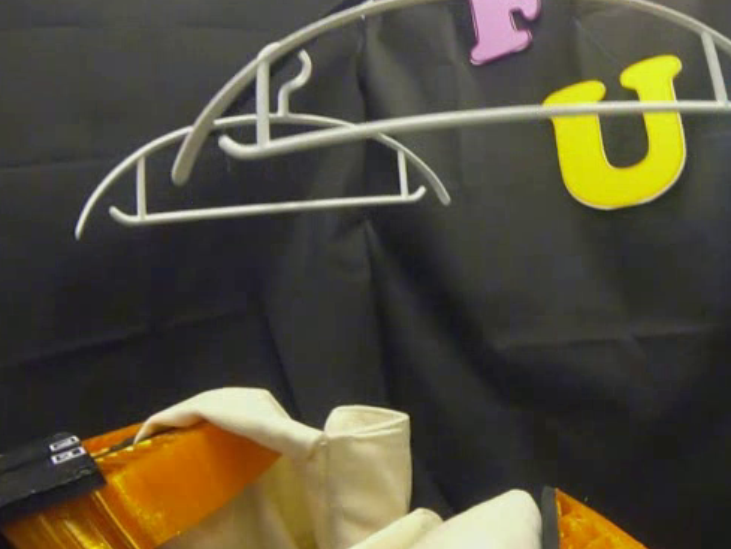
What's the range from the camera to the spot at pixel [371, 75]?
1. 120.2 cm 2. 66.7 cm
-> 1
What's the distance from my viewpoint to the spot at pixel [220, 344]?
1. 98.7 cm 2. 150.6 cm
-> 1
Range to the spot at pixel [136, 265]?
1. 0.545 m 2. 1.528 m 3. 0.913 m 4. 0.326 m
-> 3
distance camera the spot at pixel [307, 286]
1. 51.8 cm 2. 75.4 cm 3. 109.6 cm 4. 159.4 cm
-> 3
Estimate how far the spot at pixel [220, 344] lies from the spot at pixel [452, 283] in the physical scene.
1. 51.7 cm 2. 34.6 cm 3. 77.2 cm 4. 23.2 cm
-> 1
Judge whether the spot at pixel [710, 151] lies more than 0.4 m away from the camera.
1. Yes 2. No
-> 1
